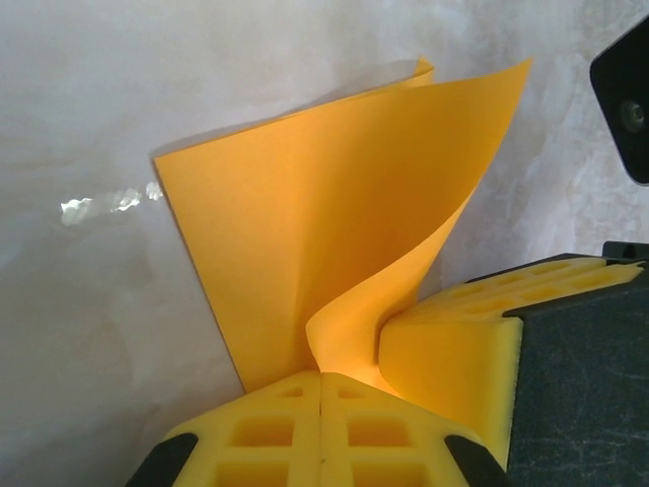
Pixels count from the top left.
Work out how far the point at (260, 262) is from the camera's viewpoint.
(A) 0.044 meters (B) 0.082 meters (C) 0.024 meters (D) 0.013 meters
B
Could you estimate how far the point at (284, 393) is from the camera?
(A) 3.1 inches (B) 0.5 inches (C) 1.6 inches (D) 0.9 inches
A
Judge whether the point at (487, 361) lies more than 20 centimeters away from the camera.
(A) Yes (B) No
B
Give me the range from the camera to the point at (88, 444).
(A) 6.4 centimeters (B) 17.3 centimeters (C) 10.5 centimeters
A
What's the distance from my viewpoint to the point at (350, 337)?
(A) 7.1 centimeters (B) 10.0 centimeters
B
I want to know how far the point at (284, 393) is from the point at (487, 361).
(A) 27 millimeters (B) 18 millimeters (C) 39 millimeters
C
